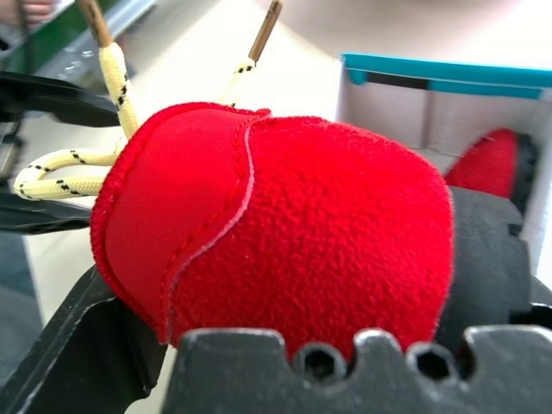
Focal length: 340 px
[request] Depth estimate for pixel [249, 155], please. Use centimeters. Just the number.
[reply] 5.7
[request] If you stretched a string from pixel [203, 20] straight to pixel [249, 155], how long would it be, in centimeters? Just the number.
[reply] 43.1
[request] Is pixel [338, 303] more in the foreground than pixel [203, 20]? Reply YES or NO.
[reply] YES
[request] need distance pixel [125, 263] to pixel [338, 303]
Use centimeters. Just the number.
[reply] 3.8
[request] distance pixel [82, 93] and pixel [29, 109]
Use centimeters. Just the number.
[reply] 3.1
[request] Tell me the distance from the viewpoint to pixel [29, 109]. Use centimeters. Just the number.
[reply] 18.3
